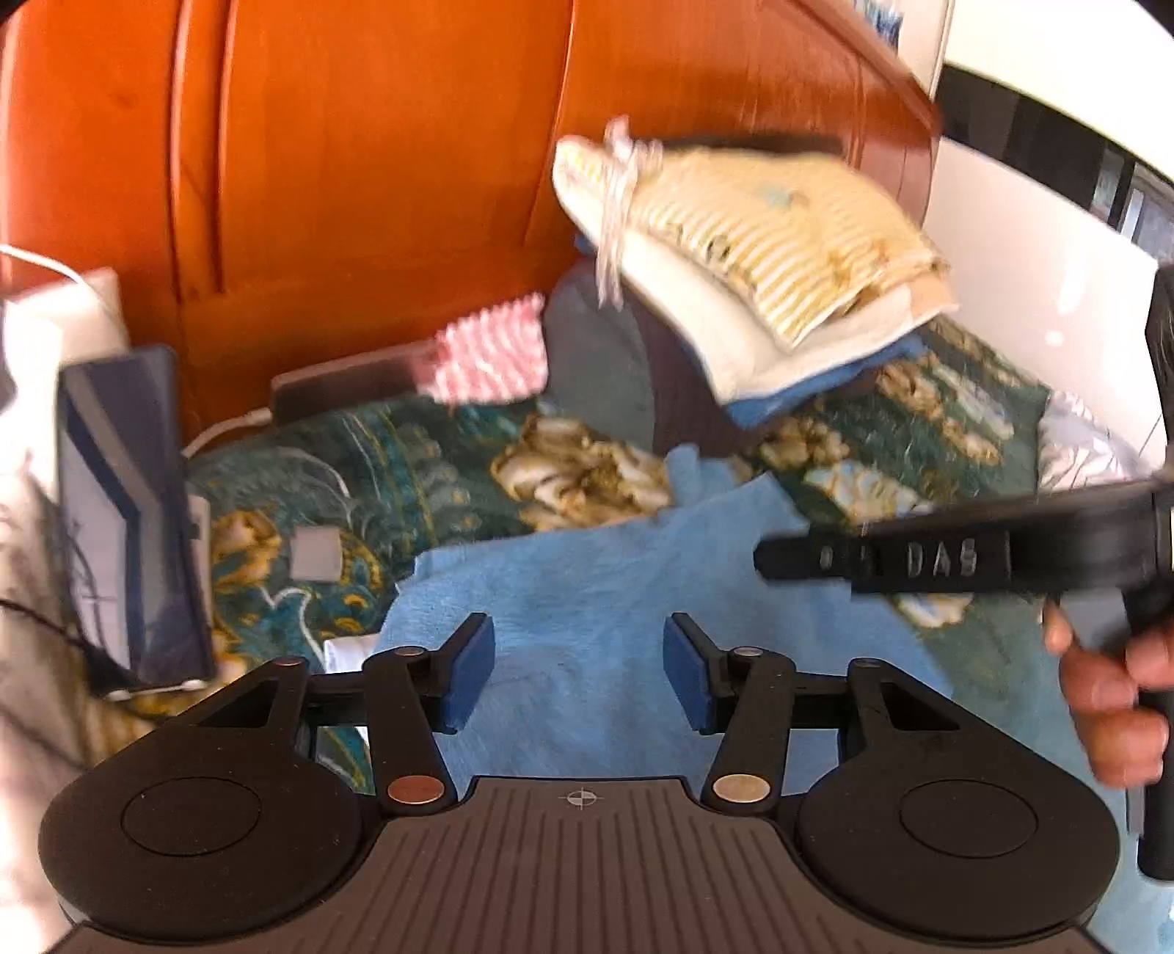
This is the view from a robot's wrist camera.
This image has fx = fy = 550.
The true width of the pink-and-white cloth at (491, 359) is 91 mm.
Of the pink-and-white cloth at (491, 359) and the blue cloth at (577, 700), the camera is farther from the pink-and-white cloth.
